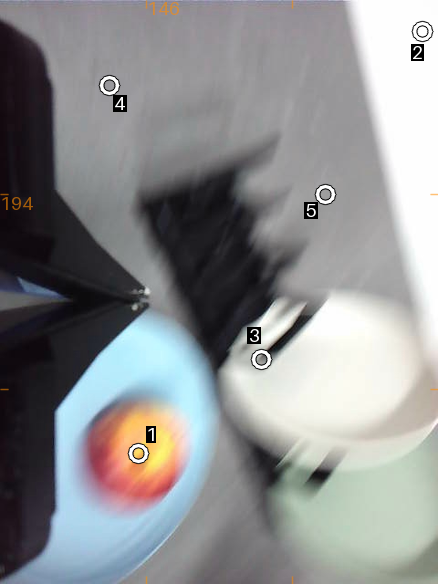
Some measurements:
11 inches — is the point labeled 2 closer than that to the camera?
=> No.
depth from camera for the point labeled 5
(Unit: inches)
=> 23.2 inches.
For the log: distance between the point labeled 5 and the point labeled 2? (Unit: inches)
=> 11.8 inches.
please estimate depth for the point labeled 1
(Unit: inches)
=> 11.3 inches.
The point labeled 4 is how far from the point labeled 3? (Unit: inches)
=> 10.7 inches.
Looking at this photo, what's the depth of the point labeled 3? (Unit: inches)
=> 15.1 inches.
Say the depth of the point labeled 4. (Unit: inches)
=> 13.8 inches.
